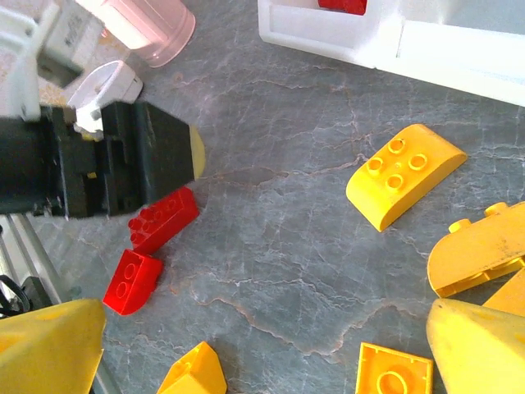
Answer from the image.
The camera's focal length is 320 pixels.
Give the two-axis move, ignoring depth, that centers the gripper on the curved yellow brick seen at (418, 159).
=> right 3.2 inches and up 0.5 inches
Determine the left-right offset of the yellow lego seen at (481, 250) from the fingertips.
=> right 3.5 inches
Along the approach direction, how far is the yellow lego seen at (481, 250) past the fingertips?
=> 1.6 inches
How far ahead of the fingertips is the curved yellow brick seen at (418, 159), measured along the gripper's pointing direction?
=> 3.7 inches
